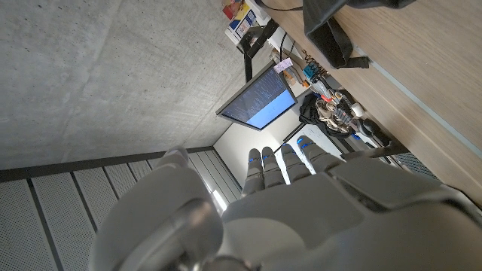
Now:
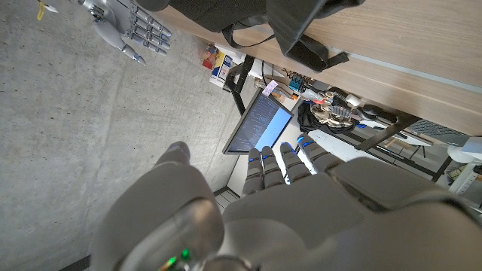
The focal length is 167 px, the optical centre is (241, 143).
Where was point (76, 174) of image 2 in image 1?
[60, 79]
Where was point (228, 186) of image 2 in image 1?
[214, 147]
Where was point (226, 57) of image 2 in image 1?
[250, 12]
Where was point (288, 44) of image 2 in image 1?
[311, 25]
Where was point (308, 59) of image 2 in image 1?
[329, 50]
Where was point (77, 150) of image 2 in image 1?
[65, 54]
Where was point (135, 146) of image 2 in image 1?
[130, 73]
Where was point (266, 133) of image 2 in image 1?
[265, 110]
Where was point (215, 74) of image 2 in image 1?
[233, 27]
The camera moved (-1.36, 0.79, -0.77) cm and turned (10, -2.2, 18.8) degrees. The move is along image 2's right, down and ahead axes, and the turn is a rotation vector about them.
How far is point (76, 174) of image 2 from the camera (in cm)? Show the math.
Match in image 1: (60, 79)
Lens distortion: small, but non-square pixels can throw off triangulation
Estimated depth ≈ 92.0 cm
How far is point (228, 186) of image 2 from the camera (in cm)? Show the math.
Match in image 1: (214, 147)
Lens distortion: small
Without the rotation = (214, 147) rotated by (-10, 2.2, -18.8) degrees = (227, 184)
Parallax in y = 184 − 186 = -2 px, too small to triangulate
Estimated depth ≈ 288.7 cm
